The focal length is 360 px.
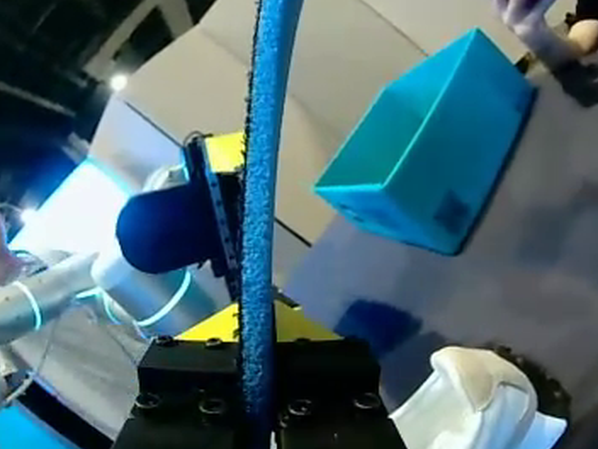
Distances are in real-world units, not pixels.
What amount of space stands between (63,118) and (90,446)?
4874 millimetres

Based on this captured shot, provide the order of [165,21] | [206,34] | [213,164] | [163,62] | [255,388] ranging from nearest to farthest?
[255,388] < [213,164] < [163,62] < [206,34] < [165,21]

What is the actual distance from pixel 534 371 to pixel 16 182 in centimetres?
658.9

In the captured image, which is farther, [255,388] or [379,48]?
[379,48]

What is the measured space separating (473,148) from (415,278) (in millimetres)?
194

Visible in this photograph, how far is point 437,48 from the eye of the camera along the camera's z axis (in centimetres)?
200.8

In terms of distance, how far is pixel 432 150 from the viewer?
1.358 feet

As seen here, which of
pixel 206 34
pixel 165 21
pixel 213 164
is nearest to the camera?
pixel 213 164

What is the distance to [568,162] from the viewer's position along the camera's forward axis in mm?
324

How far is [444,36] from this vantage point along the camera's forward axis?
6.295 feet

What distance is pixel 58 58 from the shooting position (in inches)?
148.26

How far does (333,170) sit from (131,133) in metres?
1.475

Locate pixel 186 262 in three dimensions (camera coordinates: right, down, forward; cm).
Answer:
(-9.2, 3.3, 28.4)

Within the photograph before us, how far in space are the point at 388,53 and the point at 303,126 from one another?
29.40 inches

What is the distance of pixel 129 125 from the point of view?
175.8 centimetres

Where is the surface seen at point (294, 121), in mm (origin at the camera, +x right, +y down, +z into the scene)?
(-20, -613, 2082)

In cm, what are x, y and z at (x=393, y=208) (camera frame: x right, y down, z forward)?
(11.8, -1.8, 43.7)

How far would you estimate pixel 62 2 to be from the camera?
120.94 inches

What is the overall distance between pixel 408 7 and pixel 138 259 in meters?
2.267

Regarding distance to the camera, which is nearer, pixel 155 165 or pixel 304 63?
pixel 155 165

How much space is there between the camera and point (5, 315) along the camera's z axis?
0.474m

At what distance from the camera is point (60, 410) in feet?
6.930
